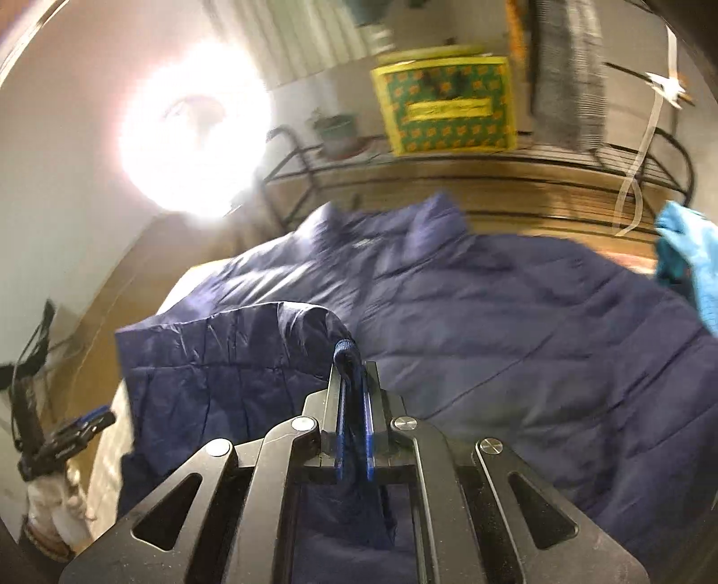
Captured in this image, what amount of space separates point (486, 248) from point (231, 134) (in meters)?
0.455

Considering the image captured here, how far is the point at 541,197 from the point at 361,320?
920 millimetres

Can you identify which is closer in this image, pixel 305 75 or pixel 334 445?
pixel 334 445

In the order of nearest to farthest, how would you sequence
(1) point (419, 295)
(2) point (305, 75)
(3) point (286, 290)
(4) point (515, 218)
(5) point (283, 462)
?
(5) point (283, 462), (1) point (419, 295), (3) point (286, 290), (2) point (305, 75), (4) point (515, 218)

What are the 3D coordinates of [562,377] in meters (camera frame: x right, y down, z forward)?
(0.173, 0.064, 0.173)

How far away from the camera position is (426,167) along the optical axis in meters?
1.011

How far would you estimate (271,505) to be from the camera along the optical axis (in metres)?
0.046

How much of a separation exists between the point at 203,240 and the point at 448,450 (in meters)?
1.532

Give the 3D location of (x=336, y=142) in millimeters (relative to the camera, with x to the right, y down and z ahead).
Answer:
(-51, -503, 782)

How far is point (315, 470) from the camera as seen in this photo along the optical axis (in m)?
0.067

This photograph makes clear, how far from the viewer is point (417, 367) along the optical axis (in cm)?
22.8

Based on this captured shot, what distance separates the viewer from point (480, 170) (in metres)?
0.914

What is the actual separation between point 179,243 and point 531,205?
179.3 cm

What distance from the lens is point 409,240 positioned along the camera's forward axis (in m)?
0.316

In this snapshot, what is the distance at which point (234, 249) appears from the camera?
112.9 centimetres

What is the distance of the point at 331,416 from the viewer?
3.29 inches

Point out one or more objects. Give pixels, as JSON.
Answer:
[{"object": "sleeve", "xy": [224, 351]}, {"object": "teal cloth", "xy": [691, 260]}]
